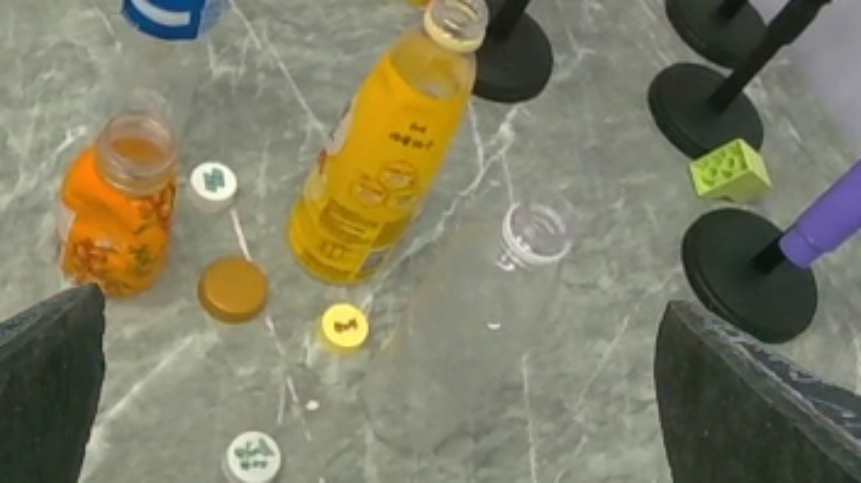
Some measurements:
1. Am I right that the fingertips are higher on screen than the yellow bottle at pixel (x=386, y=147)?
No.
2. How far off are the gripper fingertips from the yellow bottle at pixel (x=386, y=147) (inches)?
The yellow bottle at pixel (x=386, y=147) lies roughly 14.1 in from the fingertips.
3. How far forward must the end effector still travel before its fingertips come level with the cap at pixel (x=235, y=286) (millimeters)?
The forward offset of the cap at pixel (x=235, y=286) from the gripper's fingertips along the tool axis is 238 mm.
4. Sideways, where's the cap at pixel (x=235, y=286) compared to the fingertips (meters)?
Measured sideways from the fingers, the position of the cap at pixel (x=235, y=286) is 0.106 m to the left.
